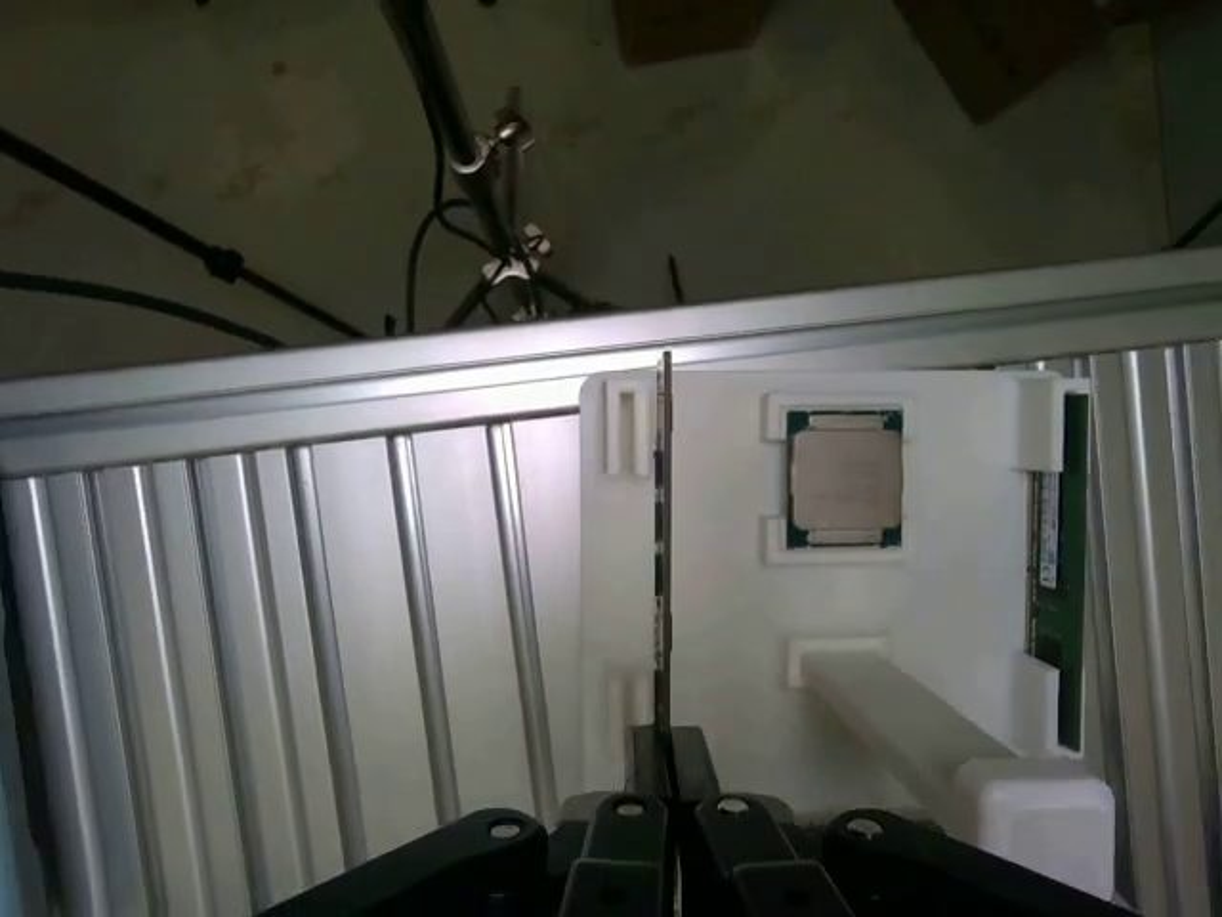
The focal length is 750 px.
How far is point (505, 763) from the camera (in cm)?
30.3
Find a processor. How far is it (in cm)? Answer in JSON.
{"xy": [842, 478], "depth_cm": 28.4}
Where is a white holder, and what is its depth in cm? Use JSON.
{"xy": [726, 610], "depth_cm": 29.5}
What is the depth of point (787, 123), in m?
1.15
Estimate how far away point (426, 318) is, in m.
1.12
